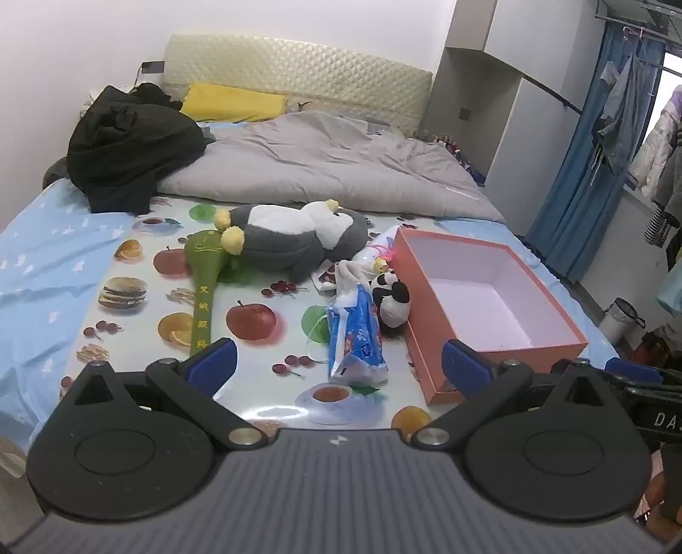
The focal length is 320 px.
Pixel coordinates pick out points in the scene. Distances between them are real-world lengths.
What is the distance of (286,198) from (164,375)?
79.0cm

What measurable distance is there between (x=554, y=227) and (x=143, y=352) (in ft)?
9.213

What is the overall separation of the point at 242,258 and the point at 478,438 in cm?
64.0

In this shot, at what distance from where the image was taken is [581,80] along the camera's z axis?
157.5 centimetres

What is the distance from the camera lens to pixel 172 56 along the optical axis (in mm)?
1524

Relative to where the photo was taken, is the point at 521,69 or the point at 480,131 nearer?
the point at 521,69

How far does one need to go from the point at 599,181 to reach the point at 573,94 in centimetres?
68.3

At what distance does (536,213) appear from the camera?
233.5cm

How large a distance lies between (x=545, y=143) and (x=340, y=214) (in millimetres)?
2139

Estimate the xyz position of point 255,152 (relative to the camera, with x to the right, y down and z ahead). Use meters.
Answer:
(-0.298, -0.402, 1.041)

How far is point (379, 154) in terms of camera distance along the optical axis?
121.7 cm

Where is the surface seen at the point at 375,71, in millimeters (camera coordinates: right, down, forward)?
(233, -1311, 1850)

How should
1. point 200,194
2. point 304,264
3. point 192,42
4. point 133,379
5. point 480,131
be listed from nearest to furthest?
point 133,379, point 304,264, point 200,194, point 192,42, point 480,131

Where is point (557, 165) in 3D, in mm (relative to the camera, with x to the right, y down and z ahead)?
(1755, -825, 2055)

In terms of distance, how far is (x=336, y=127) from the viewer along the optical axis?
1.302m

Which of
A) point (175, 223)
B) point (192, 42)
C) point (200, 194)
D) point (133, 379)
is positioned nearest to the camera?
point (133, 379)

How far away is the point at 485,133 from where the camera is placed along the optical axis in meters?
2.017

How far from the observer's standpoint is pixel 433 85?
197.9 cm

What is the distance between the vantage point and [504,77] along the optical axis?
1.728 meters

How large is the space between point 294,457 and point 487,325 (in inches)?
26.48

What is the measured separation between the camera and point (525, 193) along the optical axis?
2.185 metres

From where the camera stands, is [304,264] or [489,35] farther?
[489,35]

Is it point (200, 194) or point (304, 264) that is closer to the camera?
point (304, 264)
